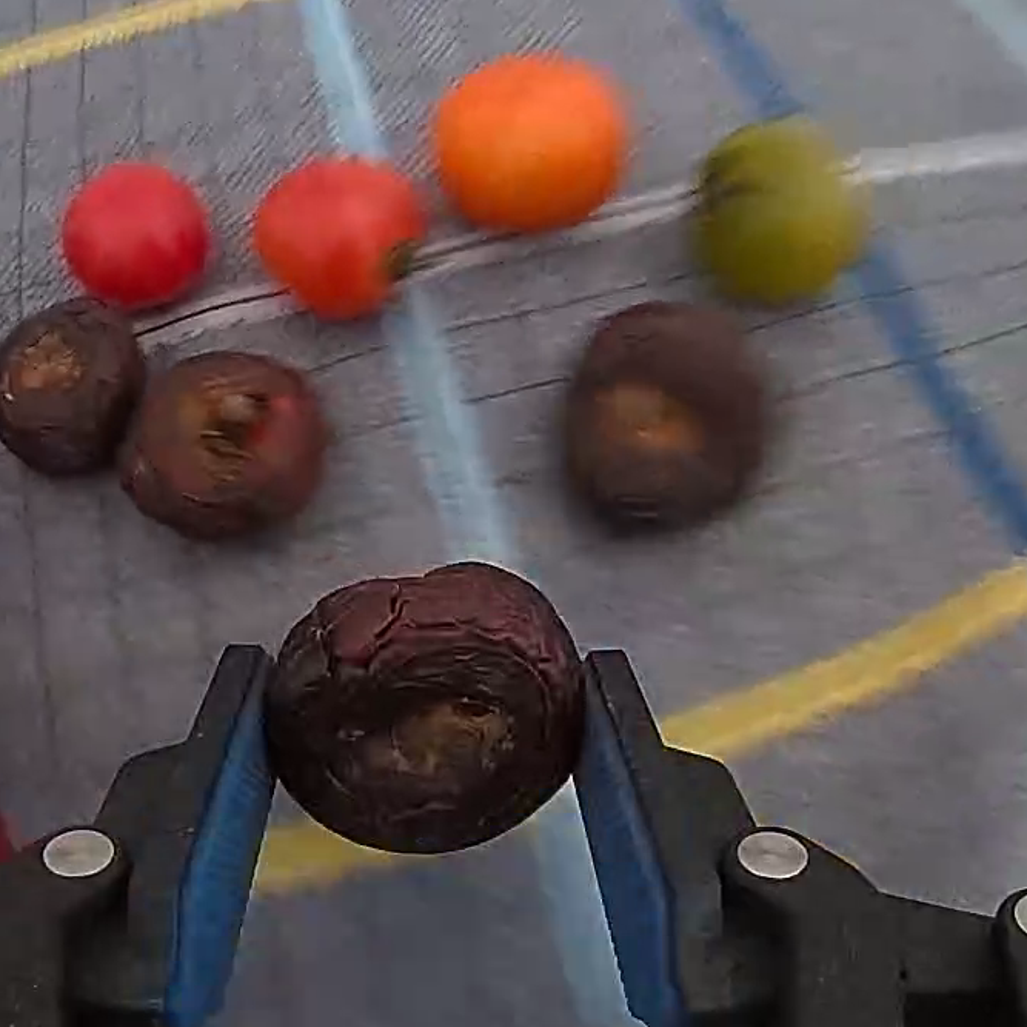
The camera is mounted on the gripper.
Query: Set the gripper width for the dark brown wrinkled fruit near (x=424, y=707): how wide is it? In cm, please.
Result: roughly 3.7 centimeters
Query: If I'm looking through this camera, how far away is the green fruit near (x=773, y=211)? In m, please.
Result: That's 0.169 meters.
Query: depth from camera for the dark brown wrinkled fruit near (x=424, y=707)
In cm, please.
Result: The dark brown wrinkled fruit near (x=424, y=707) sits about 10.2 centimeters away.
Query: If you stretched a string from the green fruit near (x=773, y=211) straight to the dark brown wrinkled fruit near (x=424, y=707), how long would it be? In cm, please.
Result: They're about 11.9 centimeters apart.
